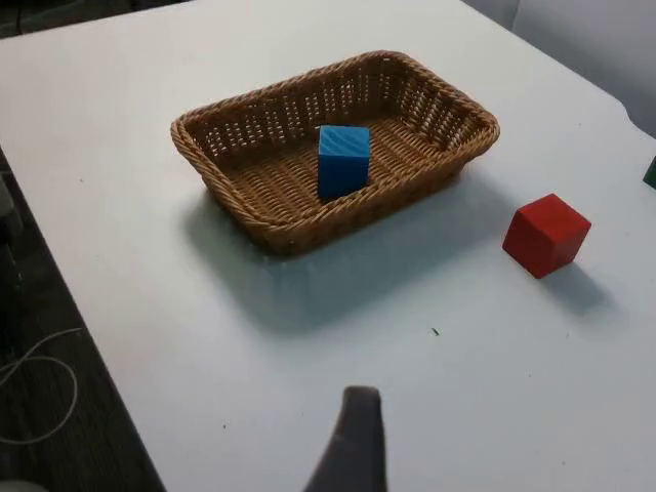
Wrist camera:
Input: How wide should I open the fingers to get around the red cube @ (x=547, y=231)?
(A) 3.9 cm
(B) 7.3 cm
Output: (B)
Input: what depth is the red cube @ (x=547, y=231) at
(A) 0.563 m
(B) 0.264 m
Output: (A)
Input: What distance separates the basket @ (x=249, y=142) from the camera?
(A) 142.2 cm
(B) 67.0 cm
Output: (B)
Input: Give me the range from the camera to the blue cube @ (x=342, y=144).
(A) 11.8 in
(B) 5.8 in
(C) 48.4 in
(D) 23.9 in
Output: (D)
